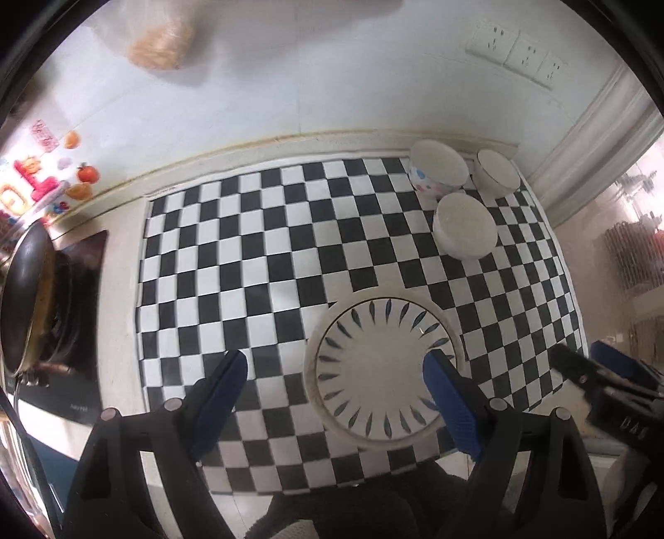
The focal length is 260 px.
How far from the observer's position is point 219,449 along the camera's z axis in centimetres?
27.8

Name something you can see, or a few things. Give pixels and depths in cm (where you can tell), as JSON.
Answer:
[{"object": "checkered mat", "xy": [257, 257], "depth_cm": 37.4}, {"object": "dark pan", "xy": [25, 299]}]

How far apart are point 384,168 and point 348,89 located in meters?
0.170

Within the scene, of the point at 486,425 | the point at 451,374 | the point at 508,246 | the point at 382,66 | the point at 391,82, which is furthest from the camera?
the point at 508,246

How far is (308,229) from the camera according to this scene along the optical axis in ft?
1.294

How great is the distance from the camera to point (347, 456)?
28.8cm

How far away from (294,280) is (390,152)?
1.073 feet

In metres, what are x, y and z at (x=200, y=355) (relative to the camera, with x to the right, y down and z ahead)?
(-0.195, 0.108, 0.321)

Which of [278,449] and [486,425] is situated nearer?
[486,425]

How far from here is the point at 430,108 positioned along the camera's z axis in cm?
37.9

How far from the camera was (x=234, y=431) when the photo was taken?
0.290m

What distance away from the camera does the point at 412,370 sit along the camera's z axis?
309 millimetres

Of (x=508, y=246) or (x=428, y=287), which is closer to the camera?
(x=428, y=287)

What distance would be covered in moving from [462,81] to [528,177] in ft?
1.151

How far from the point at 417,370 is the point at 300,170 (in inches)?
15.16

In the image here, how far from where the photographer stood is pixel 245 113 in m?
0.333

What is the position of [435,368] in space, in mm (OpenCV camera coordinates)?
(46, 39, 104)

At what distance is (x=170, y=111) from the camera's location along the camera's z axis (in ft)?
0.900
